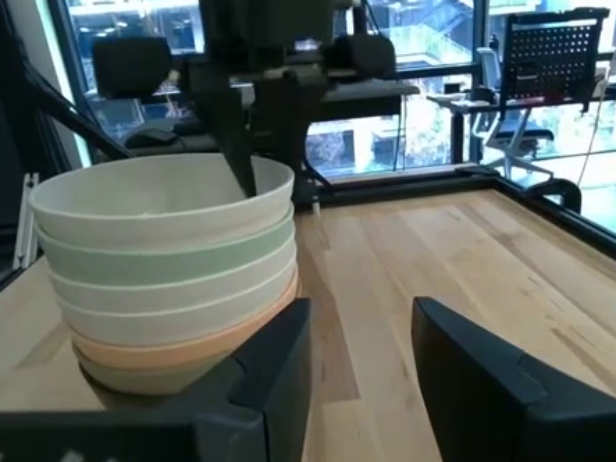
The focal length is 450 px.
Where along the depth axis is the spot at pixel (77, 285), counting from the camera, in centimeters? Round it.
Approximately 23 cm
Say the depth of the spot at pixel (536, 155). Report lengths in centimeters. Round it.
Approximately 349 cm
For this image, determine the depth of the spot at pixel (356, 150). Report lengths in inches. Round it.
Approximately 132 in
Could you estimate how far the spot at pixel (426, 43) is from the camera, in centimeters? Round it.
Approximately 354 cm
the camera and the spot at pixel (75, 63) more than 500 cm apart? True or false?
False
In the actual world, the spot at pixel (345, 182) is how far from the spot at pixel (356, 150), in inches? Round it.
Approximately 102 in
